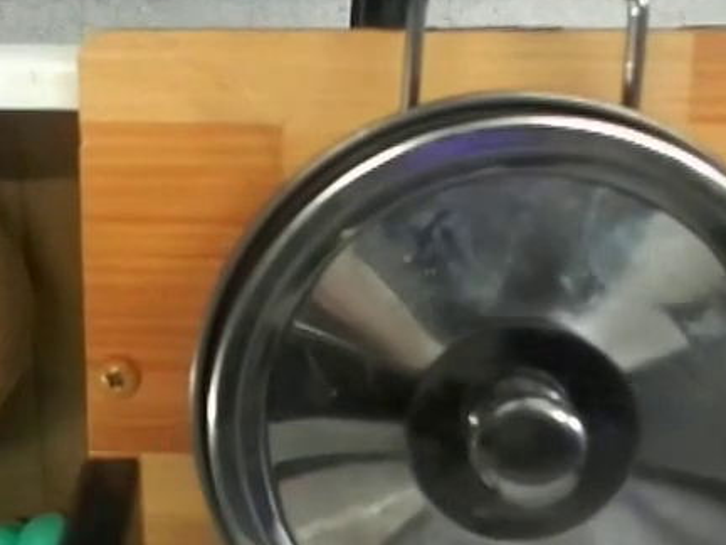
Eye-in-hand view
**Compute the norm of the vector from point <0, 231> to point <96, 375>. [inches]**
About 3.1 inches.

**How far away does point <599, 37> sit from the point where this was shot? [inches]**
Around 8.8 inches.

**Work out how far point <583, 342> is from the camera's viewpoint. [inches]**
It's about 8.0 inches away.

